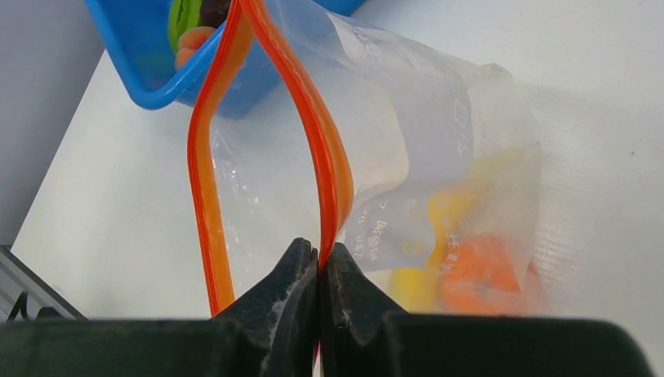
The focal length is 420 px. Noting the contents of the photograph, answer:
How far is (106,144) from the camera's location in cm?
59.6

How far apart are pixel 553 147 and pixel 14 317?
2.267 feet

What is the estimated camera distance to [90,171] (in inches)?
23.51

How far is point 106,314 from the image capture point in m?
0.517

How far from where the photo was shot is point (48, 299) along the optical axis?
1.841 ft

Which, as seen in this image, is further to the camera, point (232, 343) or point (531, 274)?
point (531, 274)

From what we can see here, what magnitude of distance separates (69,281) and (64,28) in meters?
0.382

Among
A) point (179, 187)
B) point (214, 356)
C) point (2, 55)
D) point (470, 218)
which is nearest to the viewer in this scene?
point (214, 356)

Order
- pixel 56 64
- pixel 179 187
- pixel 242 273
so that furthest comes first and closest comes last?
1. pixel 56 64
2. pixel 179 187
3. pixel 242 273

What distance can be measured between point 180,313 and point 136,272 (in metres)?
0.091

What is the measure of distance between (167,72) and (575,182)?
0.424 meters

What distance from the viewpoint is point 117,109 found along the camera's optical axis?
1.984ft

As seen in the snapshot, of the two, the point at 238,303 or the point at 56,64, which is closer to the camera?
the point at 238,303

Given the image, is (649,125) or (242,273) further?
(242,273)

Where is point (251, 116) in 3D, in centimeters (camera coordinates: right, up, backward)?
(-9.5, 8.4, -49.4)

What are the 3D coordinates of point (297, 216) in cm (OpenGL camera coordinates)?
(-3.5, -2.9, -43.3)

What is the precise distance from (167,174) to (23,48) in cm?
30.8

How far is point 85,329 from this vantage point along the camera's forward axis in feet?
0.110

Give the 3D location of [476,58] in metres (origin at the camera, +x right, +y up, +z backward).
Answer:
(0.136, 0.123, -0.399)

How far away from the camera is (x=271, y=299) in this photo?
0.092 meters

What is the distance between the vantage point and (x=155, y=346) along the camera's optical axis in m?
0.033

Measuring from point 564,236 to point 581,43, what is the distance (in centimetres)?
16.9

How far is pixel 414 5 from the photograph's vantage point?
441 millimetres
